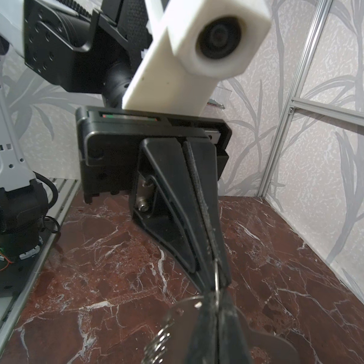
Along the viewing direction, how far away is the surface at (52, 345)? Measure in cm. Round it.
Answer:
34
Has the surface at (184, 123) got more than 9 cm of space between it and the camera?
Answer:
Yes
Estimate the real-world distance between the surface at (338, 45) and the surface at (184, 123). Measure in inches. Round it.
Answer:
30
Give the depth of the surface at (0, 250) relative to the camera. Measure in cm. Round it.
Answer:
44
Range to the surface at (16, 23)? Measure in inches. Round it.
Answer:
8
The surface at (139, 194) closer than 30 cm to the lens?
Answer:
Yes
